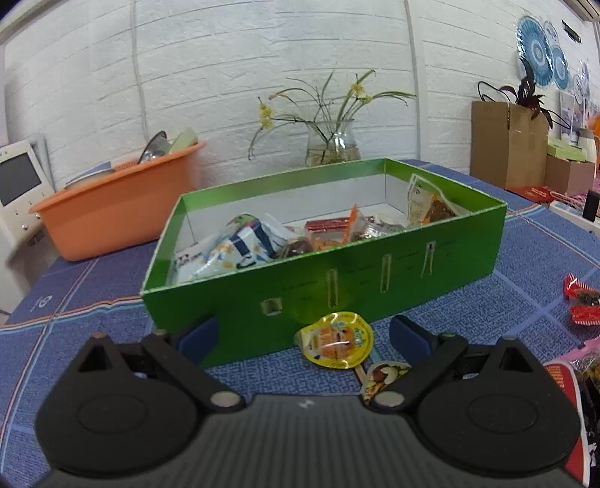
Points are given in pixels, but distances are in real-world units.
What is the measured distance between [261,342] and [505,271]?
0.233 meters

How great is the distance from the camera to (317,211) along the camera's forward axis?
1.212 feet

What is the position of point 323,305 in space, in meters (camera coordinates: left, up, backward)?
(-0.009, -0.035, -0.173)

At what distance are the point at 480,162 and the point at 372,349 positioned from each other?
78.5cm

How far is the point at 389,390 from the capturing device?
0.063 metres

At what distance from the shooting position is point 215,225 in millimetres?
337

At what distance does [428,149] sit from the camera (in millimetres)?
688

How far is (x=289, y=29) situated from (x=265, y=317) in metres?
0.616

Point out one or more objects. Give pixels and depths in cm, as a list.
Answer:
- orange basin (113, 210): 31.9 cm
- green box (375, 278): 17.6 cm
- worktop (94, 293): 26.5 cm
- red packet (326, 225): 30.7 cm
- jelly cup (338, 340): 16.4 cm
- pale packet (424, 205): 29.5 cm

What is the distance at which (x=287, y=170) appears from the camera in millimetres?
630

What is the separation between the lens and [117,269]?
31.2 centimetres

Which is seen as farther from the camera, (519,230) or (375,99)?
(375,99)

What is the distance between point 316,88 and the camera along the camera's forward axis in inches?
22.01

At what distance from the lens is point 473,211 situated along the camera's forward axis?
9.17 inches

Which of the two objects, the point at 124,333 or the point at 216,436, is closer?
the point at 216,436

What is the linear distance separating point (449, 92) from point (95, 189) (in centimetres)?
84.7

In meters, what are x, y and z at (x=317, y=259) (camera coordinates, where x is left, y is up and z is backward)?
(-0.005, -0.005, -0.155)

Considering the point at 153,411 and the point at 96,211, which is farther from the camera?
the point at 96,211
